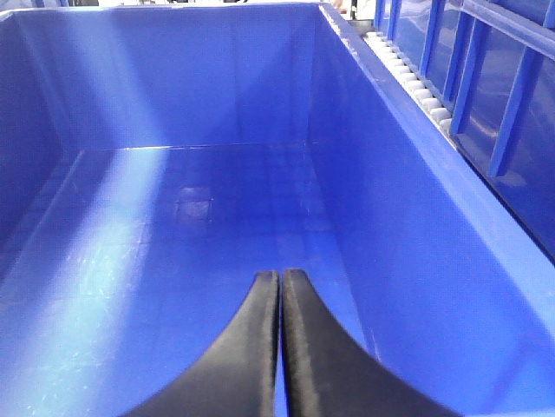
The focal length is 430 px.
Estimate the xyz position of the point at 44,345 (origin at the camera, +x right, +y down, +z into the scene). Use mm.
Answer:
(-168, 109, 312)

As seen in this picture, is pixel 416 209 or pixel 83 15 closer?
pixel 416 209

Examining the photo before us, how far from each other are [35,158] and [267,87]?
26.9 centimetres

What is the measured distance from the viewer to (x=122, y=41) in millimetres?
473

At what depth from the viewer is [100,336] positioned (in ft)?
1.04

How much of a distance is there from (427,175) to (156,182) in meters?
0.35

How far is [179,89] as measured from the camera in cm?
50.8

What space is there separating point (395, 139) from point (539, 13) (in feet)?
0.85

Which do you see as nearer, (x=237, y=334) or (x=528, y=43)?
(x=237, y=334)

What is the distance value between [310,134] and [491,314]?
395 mm

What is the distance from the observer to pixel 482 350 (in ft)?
0.54

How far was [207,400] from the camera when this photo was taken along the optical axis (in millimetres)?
61

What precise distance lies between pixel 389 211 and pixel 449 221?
2.94 inches

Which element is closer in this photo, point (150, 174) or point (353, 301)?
point (353, 301)

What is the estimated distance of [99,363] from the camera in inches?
11.80

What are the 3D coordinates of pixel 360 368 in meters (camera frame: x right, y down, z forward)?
(0.014, 0.029, 0.071)

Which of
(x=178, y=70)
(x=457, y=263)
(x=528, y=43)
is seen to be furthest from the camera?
(x=178, y=70)

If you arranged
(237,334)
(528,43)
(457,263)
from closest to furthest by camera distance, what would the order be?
(237,334) → (457,263) → (528,43)

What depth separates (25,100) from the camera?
456 millimetres

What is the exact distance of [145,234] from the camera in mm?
414

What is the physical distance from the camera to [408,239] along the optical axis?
23.4cm

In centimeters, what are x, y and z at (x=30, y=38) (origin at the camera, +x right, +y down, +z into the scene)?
(-26.4, -16.8, 46.4)

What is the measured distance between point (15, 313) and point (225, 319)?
0.17 metres
